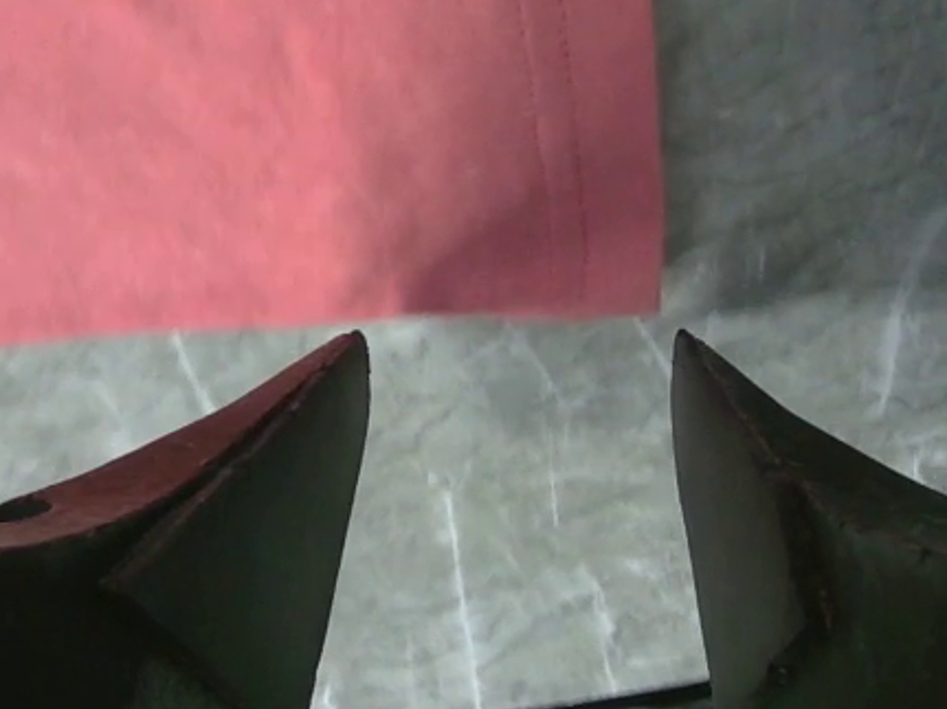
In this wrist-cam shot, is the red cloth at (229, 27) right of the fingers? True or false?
false
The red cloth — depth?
roughly 139 mm
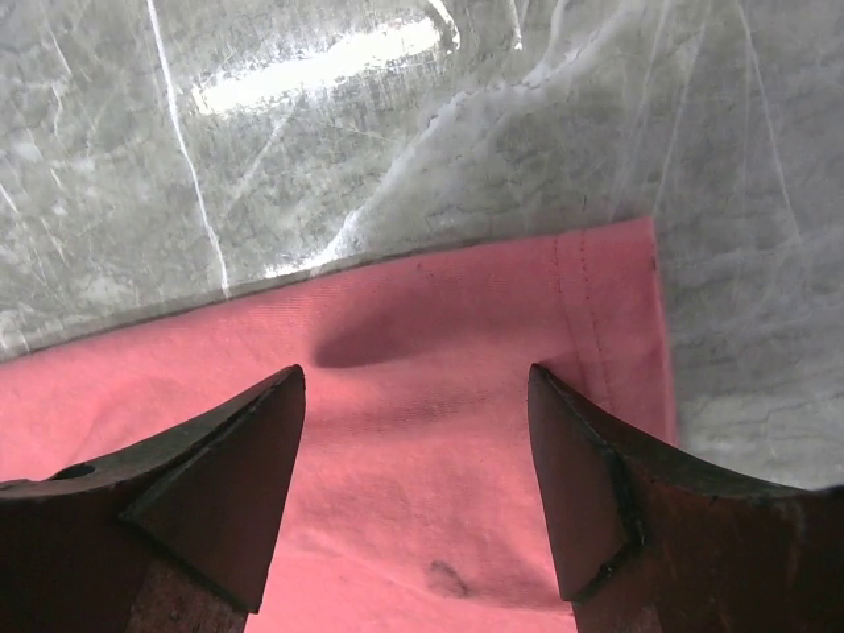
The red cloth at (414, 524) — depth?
roughly 189 mm
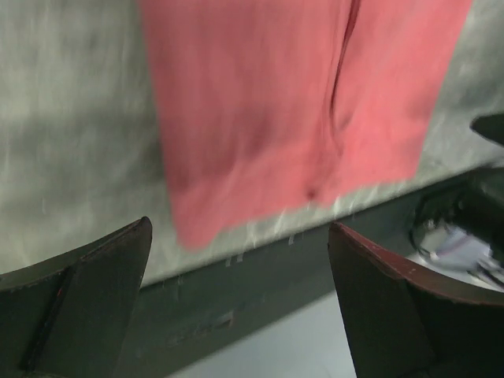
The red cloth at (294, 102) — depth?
roughly 207 mm
